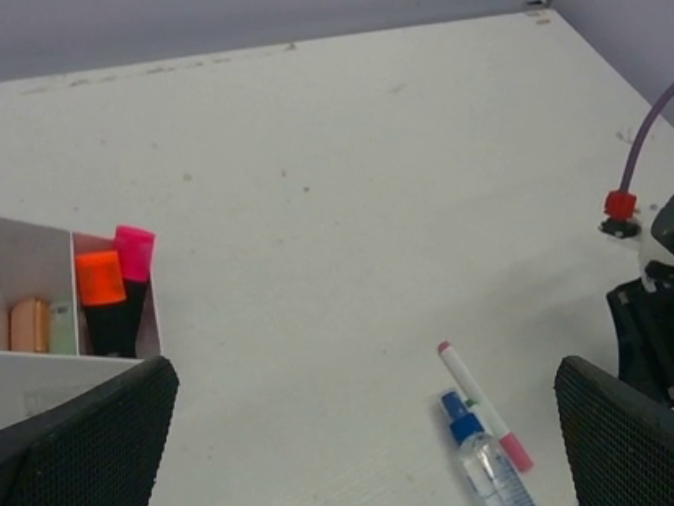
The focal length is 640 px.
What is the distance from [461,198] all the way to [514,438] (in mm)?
260

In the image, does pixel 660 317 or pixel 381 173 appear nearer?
pixel 660 317

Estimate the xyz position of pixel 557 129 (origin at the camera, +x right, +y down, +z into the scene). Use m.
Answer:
(0.267, -0.149, 0.759)

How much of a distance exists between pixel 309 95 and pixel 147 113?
0.552ft

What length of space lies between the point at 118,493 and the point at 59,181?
1.615 feet

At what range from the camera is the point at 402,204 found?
2.060ft

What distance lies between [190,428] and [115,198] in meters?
0.22

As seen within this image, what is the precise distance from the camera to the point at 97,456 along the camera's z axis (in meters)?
0.11

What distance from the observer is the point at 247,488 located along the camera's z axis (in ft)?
1.42

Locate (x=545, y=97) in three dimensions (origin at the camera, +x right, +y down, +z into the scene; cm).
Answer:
(26.4, -19.7, 79.5)

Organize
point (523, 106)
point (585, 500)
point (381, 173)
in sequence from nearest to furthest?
1. point (585, 500)
2. point (381, 173)
3. point (523, 106)

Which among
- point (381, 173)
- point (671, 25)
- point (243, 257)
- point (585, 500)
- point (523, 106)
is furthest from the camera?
point (671, 25)

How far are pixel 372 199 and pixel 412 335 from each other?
15.2 cm

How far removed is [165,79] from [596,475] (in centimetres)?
62.8

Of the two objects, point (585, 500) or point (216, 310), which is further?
point (216, 310)

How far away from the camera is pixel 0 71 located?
643 millimetres

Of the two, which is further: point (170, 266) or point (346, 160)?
point (346, 160)

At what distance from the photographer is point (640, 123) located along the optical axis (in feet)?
2.65

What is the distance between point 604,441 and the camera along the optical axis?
0.12 metres

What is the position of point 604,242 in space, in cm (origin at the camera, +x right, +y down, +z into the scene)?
(28.5, -1.2, 65.6)

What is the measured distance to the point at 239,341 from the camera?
1.644 feet

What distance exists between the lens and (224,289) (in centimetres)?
52.7

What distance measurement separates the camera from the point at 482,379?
52.3 cm
